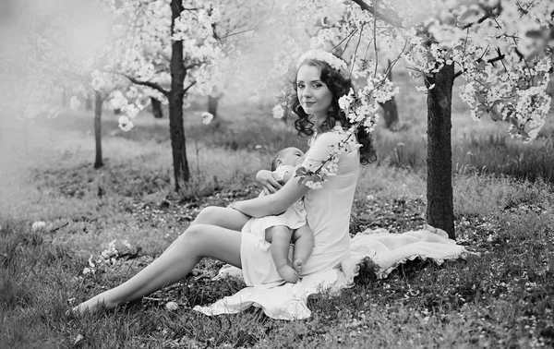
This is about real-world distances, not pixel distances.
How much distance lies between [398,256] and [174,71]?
5.21 metres

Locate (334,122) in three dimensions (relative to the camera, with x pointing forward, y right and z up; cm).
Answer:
(365, 37, 34)

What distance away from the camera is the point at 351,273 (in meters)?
3.60

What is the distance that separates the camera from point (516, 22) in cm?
307

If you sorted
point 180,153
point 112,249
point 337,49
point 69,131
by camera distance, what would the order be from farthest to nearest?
point 69,131 → point 180,153 → point 112,249 → point 337,49

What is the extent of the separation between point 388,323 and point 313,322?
0.43m

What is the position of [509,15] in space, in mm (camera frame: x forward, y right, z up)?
(3109, 1283, 880)

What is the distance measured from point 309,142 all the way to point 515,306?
171 cm

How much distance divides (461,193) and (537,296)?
277cm

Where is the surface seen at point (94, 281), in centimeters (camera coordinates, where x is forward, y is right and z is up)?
(447, -145, -85)

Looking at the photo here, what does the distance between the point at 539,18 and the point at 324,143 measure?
4.95ft

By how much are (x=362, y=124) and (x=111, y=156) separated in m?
9.51

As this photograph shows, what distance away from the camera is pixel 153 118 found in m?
17.8

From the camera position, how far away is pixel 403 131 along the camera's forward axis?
1017cm

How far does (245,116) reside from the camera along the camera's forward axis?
53.5 feet

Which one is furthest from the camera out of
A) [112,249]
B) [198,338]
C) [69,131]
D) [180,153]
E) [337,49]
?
[69,131]

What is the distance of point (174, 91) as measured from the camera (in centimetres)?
800

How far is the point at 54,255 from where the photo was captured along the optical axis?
5.17 metres

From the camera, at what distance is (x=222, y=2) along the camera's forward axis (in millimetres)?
7961

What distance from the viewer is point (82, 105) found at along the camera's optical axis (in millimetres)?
29422

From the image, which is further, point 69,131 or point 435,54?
point 69,131

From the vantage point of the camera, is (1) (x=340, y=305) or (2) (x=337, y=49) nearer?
(1) (x=340, y=305)
